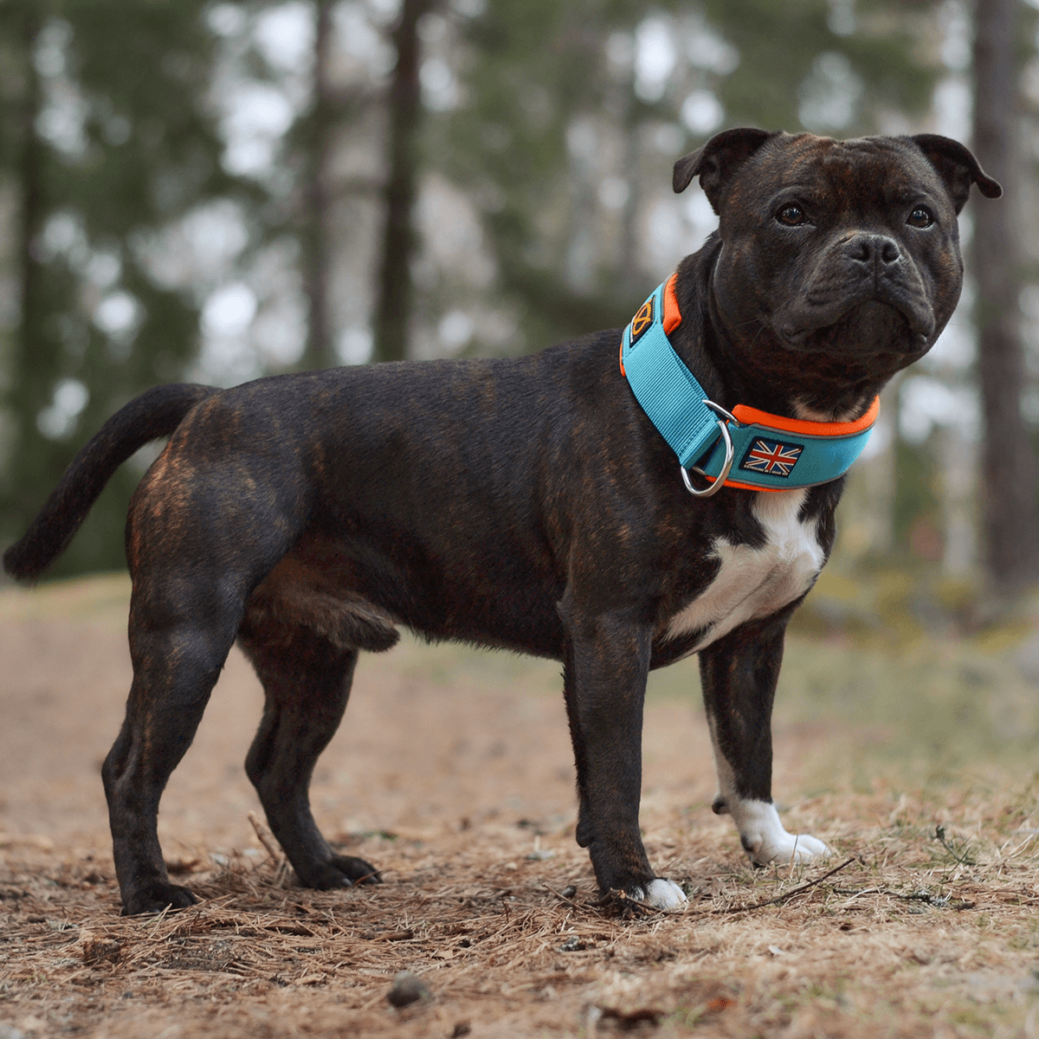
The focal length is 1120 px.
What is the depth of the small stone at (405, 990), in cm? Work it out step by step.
Edge pixels: (386, 999), (426, 983)
True size ≈ 9.1 cm
Size in the image = √((426 - 386)² + (999 - 983)²) = 43 px
Distance = focal length × true size / size in the image = 1120 × 9.1 / 43 = 237.0 cm
